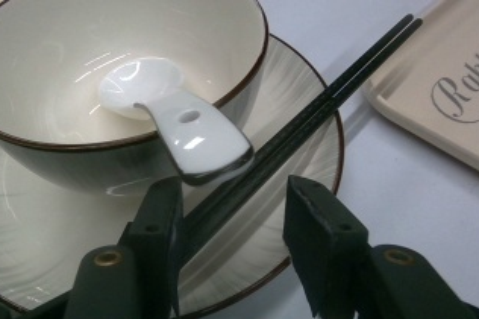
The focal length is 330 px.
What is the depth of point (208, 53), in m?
0.162
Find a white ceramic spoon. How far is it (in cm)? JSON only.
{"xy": [208, 146], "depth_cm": 7.6}
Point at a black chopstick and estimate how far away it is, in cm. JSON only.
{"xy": [217, 208], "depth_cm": 10.1}
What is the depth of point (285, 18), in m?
0.243
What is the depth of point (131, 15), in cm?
16.3
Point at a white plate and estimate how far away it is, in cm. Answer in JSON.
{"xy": [25, 225], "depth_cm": 15.3}
